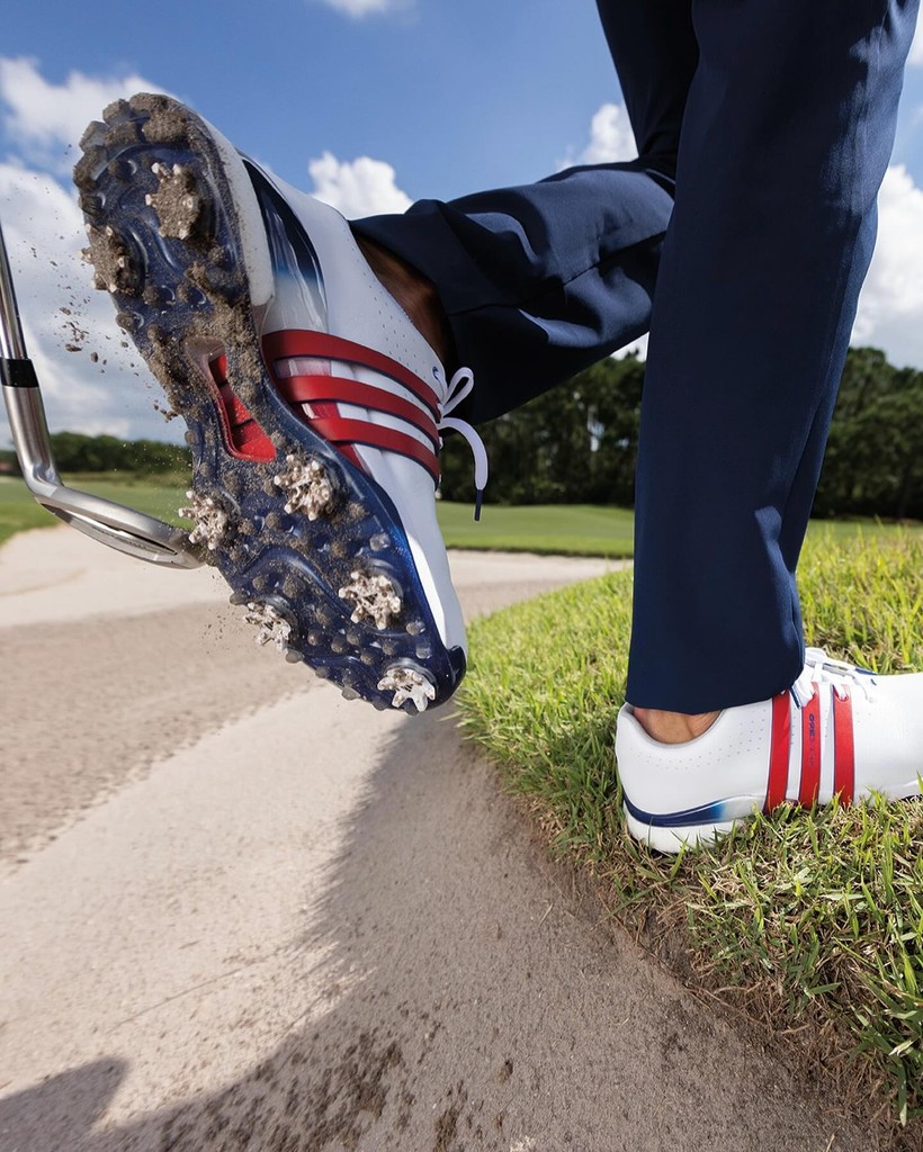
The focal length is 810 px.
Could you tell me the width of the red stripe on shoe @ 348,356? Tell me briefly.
The red stripe on shoe @ 348,356: about 1.0 cm.
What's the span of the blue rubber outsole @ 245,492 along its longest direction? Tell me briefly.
Maybe 28.4 cm.
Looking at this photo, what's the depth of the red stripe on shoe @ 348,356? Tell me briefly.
36.0 cm.
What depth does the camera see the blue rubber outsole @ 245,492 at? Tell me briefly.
35.9 cm from the camera.
